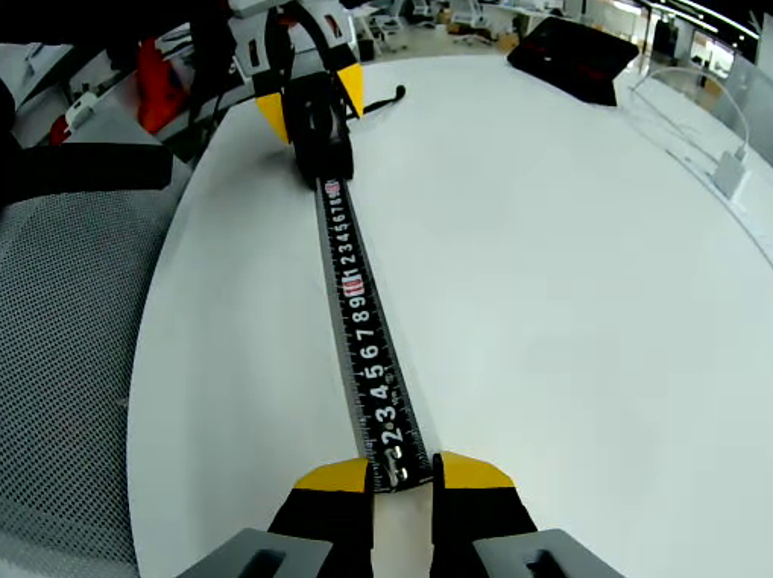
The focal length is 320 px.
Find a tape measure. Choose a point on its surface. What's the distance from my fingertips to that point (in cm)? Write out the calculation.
Where the fingertips would meet: at (413, 445), depth ≈ 12.5 cm
Tape measure: at (378, 398), depth ≈ 13.3 cm
Forward = object depth - fingertip depth = 13.3 - 12.5 = 0.8 cm
Right of the fingertips ≈ -1.5 cm
Down from the fingertips ≈ -1.9 cm
Total distance = √(forward² + right² + down²) = √(0.8² + (-1.5)² + (-1.9)²) = 2.5 cm
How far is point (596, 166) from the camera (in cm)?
24.7
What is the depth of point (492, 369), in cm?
15.0
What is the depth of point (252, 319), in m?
0.177
